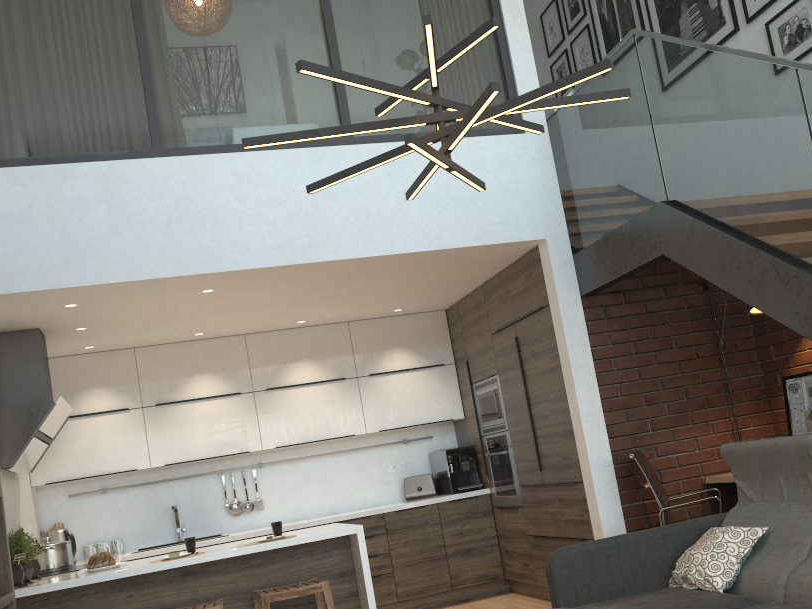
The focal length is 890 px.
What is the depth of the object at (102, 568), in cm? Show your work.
Edge pixels: (80, 573), (126, 563)
Actual size ~ 26.6 cm
Size in pixels = sqrt((126 - 80)**2 + (573 - 563)**2) = 47 px
Depth = focal length * actual size / size in pixels = 890 * 26.6 / 47 = 503.7 cm
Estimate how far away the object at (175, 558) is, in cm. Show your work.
Edge pixels: (152, 560), (205, 552)
Actual size ~ 29.7 cm
Size in pixels = sqrt((205 - 152)**2 + (560 - 552)**2) = 54 px
Depth = focal length * actual size / size in pixels = 890 * 29.7 / 54 = 489.5 cm
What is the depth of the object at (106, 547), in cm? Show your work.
Edge pixels: (84, 552), (123, 550)
Actual size ~ 30.8 cm
Size in pixels = sqrt((123 - 84)**2 + (552 - 550)**2) = 39 px
Depth = focal length * actual size / size in pixels = 890 * 30.8 / 39 = 702.9 cm
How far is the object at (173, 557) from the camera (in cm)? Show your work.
Edge pixels: (159, 560), (191, 554)
Actual size ~ 18.3 cm
Size in pixels = sqrt((191 - 159)**2 + (560 - 554)**2) = 33 px
Depth = focal length * actual size / size in pixels = 890 * 18.3 / 33 = 493.5 cm
